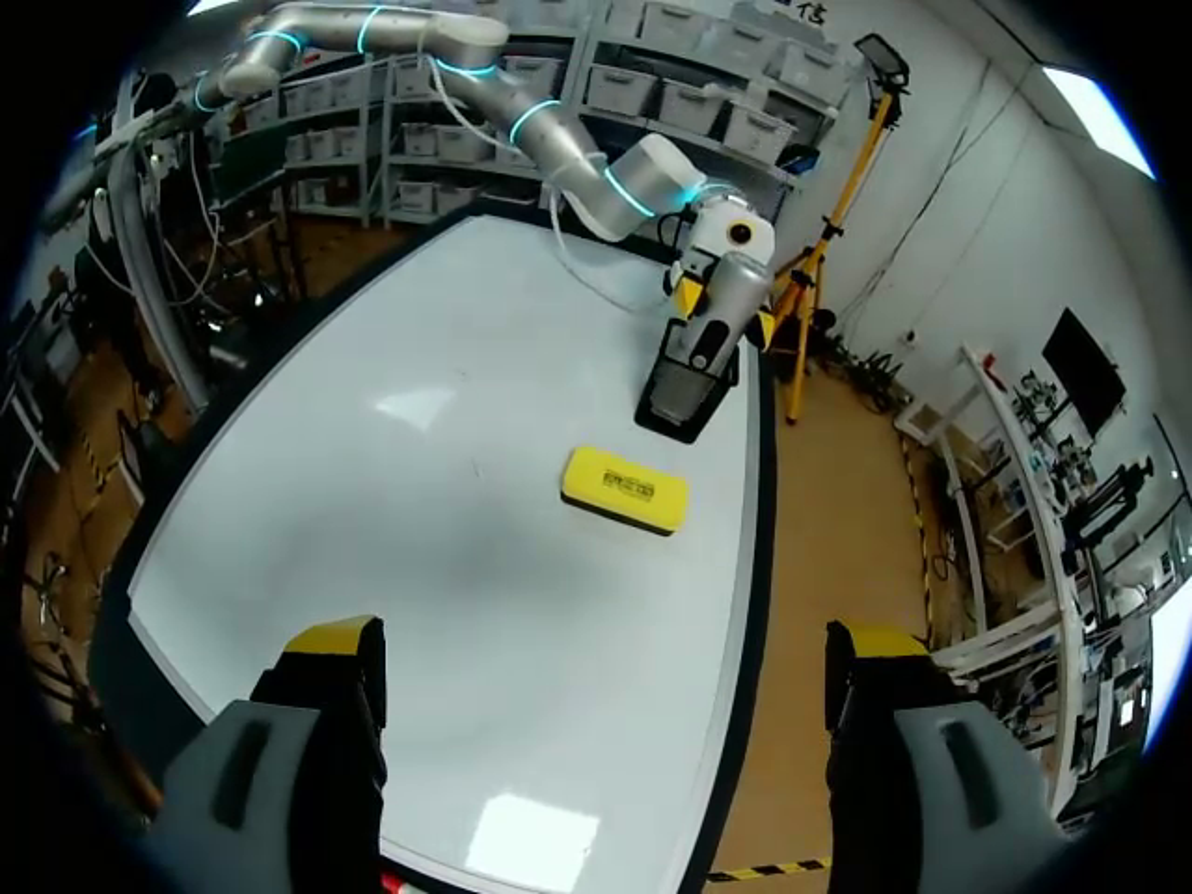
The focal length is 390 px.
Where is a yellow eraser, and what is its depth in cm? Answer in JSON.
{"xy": [636, 494], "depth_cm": 33.8}
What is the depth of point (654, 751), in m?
0.23
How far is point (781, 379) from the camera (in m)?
1.90
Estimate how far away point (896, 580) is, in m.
1.34
